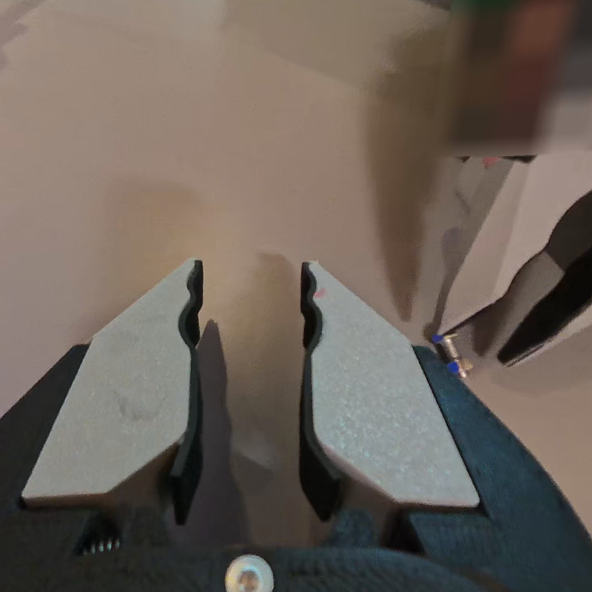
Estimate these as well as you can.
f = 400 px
The camera's distance to the spot at [122, 264] comes out to 0.178 metres.
The camera sees the spot at [90, 470] at a depth of 0.063 metres.
The depth of the spot at [466, 501] is 0.066 metres.
The distance from the camera to the spot at [318, 543] is 0.145 metres.
The spot at [570, 475] has a depth from the camera of 0.168 metres.
The estimated depth of the spot at [365, 482] from the camera is 0.066 metres.
The depth at the spot at [10, 562] is 0.050 metres.
distance from the spot at [318, 543] to the spot at [122, 264] is roughly 0.140 metres
